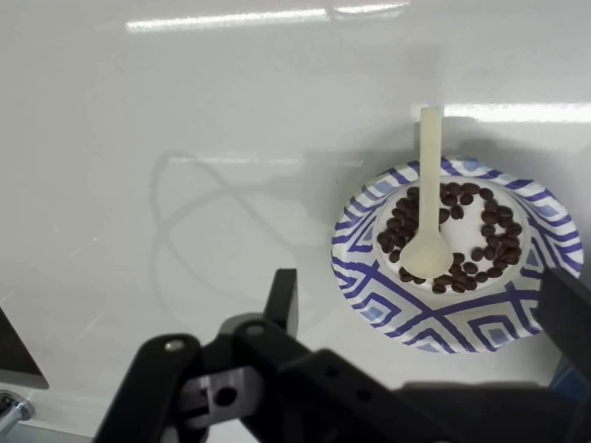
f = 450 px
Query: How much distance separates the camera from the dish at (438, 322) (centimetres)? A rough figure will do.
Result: about 32 cm
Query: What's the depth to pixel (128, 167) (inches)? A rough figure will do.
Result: about 14 in
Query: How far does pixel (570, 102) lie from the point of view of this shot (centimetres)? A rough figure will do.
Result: about 23 cm
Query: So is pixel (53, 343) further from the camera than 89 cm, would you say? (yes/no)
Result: no
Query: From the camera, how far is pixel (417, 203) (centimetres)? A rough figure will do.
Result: about 29 cm
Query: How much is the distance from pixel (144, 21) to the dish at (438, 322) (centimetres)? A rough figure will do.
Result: about 28 cm
